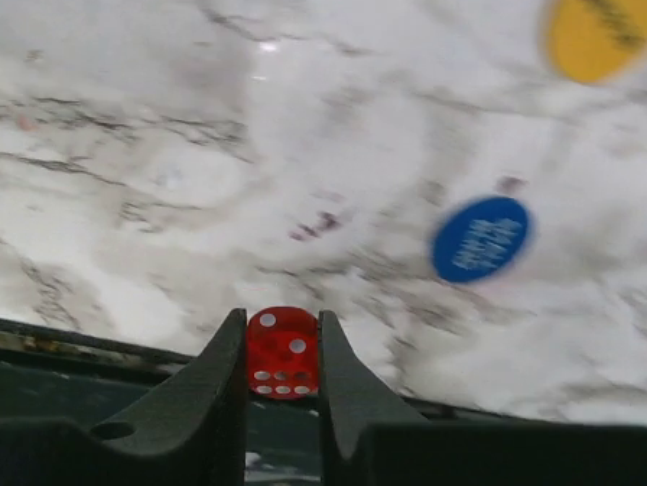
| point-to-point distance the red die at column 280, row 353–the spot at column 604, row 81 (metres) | 0.171 |
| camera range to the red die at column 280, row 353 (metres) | 0.133 |
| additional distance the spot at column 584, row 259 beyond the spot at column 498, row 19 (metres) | 0.095 |
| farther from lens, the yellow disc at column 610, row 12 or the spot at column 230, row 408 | yellow disc at column 610, row 12 |
